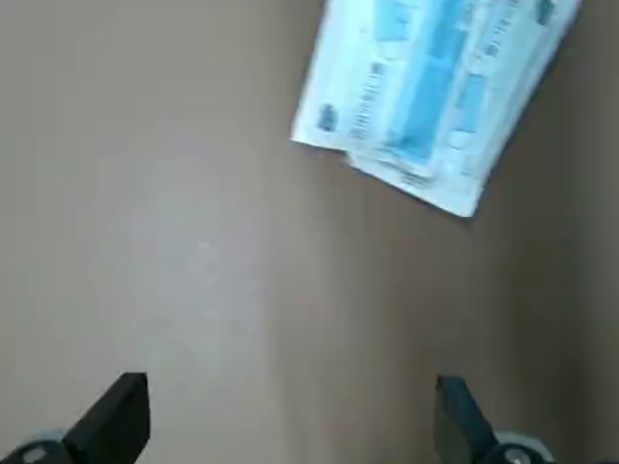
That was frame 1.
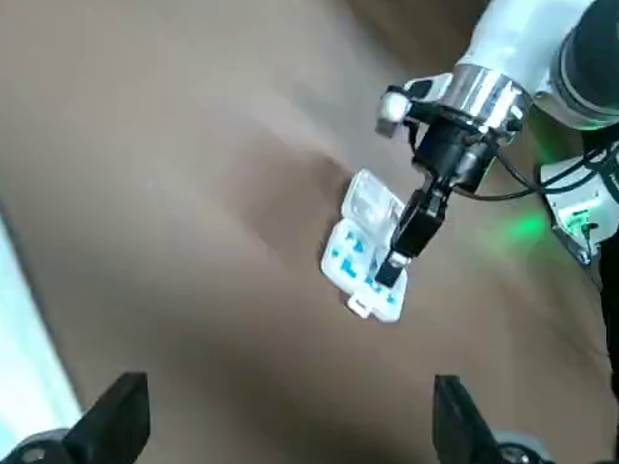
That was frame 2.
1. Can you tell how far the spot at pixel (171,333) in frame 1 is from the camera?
Around 541 mm.
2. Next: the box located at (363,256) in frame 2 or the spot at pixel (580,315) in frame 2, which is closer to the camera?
The box located at (363,256) in frame 2, by the look of it.
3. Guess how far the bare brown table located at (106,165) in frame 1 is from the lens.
494 mm, roughly.
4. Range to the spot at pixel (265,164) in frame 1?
503 mm from the camera.
